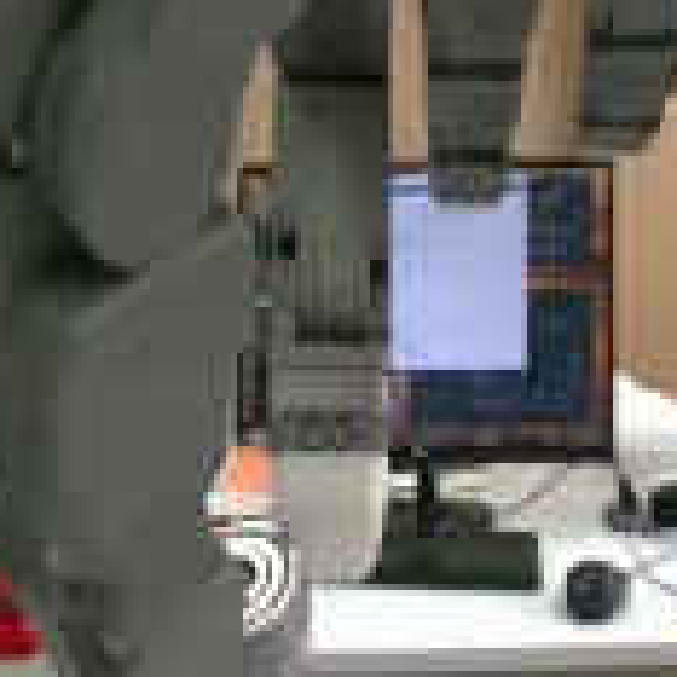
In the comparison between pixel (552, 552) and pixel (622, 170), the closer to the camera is pixel (552, 552).
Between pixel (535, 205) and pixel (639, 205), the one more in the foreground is pixel (535, 205).
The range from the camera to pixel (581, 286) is 1083 millimeters.
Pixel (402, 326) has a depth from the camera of 1129 millimeters.
